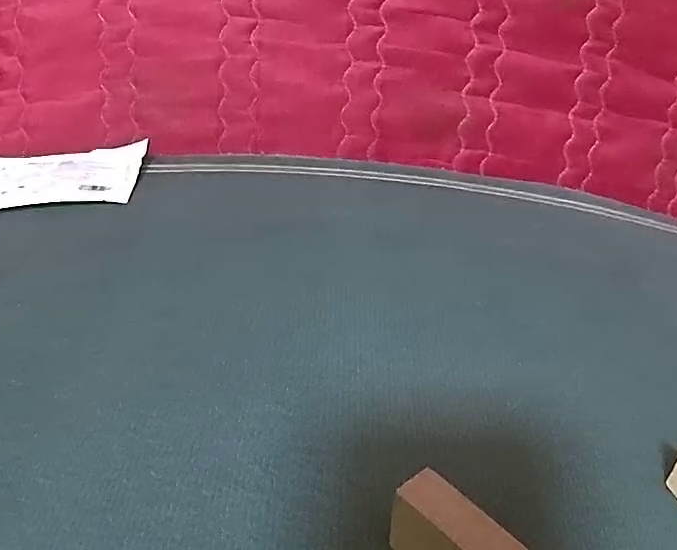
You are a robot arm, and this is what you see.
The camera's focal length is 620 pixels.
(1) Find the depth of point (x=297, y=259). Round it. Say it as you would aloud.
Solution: Thirty-three centimetres.
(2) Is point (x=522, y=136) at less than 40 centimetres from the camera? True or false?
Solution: False.
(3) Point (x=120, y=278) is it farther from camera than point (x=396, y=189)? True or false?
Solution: False.
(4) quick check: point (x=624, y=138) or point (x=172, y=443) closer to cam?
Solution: Point (x=172, y=443).
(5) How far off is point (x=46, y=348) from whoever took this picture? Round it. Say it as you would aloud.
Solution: Twenty-five centimetres.
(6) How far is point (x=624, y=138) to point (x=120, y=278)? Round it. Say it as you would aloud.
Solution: Forty-five centimetres.
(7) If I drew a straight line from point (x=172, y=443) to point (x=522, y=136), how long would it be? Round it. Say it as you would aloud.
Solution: Forty-three centimetres.
